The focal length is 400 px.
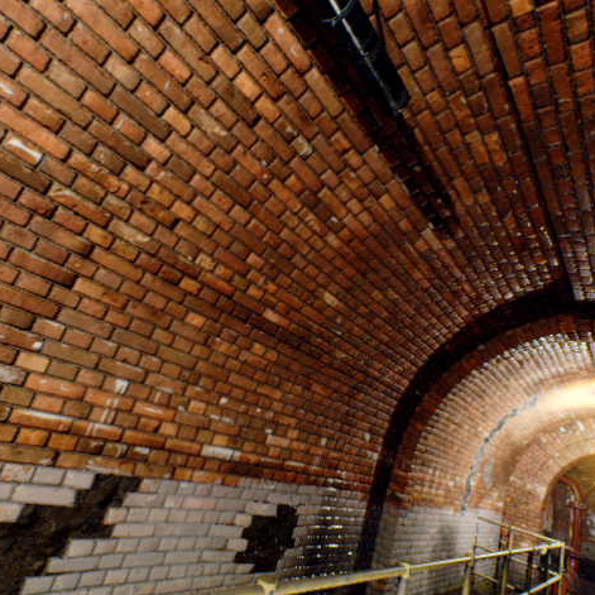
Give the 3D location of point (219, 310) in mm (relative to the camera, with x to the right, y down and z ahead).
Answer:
(-549, 97, 2821)

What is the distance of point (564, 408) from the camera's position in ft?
25.9

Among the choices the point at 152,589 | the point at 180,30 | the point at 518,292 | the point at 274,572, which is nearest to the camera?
the point at 180,30

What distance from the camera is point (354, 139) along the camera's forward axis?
253cm

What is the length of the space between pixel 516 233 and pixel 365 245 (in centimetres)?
128

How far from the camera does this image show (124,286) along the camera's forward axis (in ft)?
7.75

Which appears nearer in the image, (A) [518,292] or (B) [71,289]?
(B) [71,289]

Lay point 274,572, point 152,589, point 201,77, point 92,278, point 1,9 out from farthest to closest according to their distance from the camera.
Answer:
point 274,572 > point 152,589 > point 92,278 > point 201,77 > point 1,9

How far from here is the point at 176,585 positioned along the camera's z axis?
2.70 m

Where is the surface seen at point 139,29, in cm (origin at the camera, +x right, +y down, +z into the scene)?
(-70, -118, 187)

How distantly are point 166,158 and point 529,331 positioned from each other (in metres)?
4.36

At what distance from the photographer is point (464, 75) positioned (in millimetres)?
2261

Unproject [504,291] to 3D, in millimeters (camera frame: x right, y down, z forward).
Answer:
(2104, -50, 4133)

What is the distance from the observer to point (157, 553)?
102 inches

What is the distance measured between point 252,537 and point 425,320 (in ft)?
8.60

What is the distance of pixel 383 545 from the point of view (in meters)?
4.65

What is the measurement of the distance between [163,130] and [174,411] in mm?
1730

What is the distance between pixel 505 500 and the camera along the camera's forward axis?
894 centimetres

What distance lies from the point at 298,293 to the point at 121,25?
1939 mm

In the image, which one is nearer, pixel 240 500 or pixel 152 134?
pixel 152 134

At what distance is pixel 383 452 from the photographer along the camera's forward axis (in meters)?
4.79

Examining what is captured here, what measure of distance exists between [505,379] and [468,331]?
1976 mm

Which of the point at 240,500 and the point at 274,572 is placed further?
the point at 274,572
